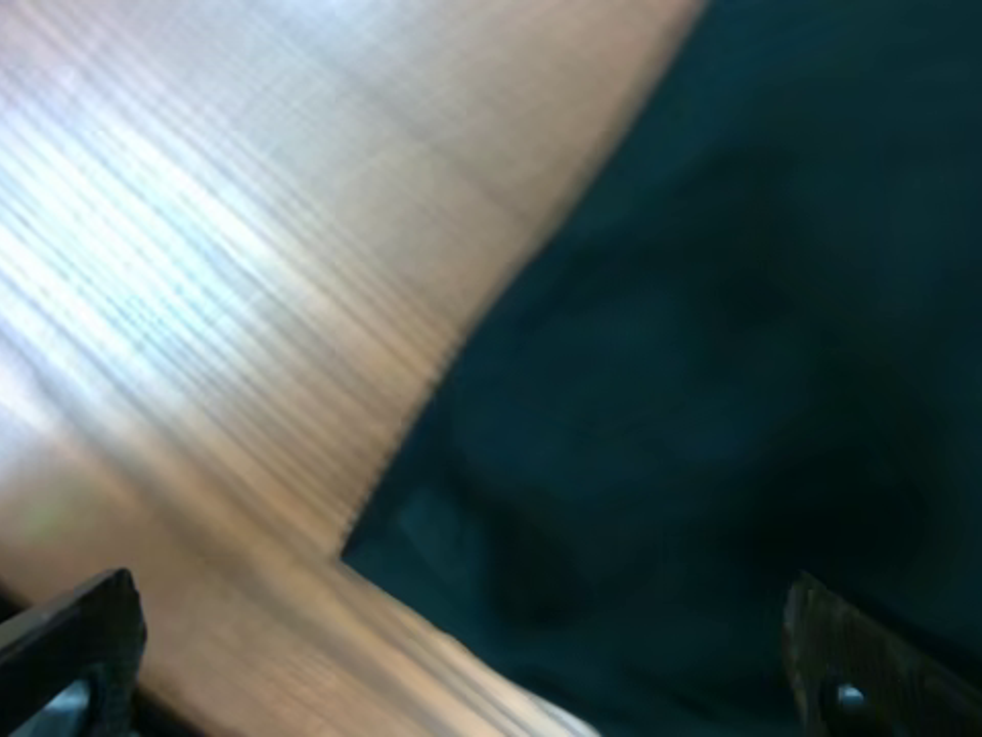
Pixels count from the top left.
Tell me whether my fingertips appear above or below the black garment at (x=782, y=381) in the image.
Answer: Below
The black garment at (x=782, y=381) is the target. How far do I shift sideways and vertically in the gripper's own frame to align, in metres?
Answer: Right: 0.103 m; down: 0.026 m
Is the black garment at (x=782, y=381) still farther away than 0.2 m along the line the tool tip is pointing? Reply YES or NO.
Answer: NO
